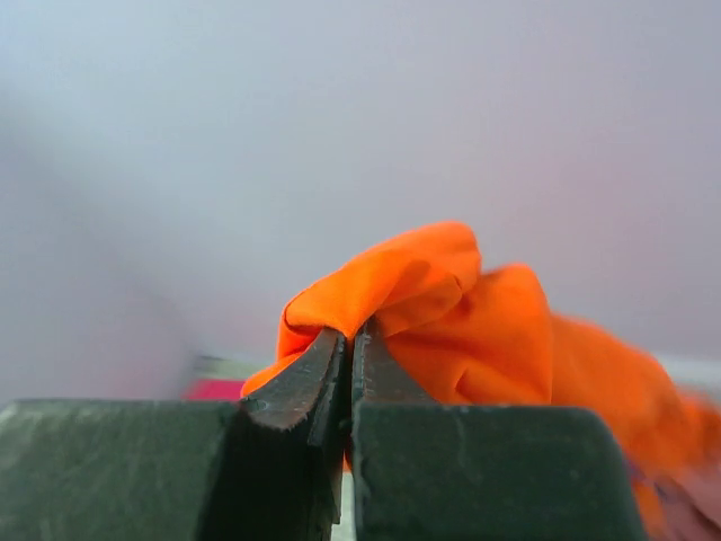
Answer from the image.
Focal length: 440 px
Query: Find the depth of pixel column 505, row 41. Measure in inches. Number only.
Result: 13.8
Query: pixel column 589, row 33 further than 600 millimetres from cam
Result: No.
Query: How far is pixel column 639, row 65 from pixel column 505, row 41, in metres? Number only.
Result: 0.103
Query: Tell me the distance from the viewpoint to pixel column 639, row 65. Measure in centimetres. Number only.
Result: 33.5
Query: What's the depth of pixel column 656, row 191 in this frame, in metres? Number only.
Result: 0.405
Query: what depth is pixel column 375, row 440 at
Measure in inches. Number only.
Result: 1.2
